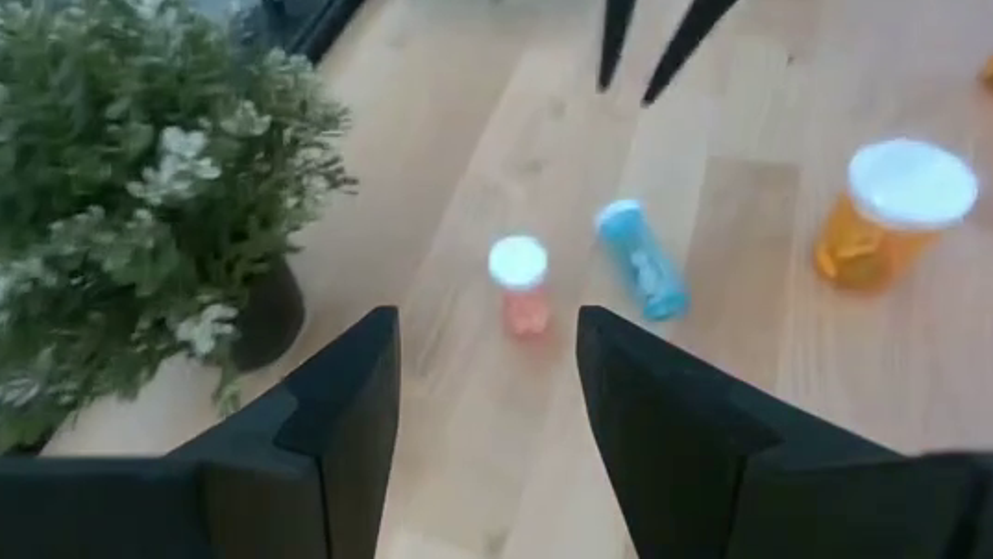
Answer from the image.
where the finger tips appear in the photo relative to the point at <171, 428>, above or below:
above
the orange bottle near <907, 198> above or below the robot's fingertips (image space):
above
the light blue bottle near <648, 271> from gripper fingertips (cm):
21.3
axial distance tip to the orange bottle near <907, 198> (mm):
137
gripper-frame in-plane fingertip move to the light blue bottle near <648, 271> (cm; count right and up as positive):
[9.5, -6.6]
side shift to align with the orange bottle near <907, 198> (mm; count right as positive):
182
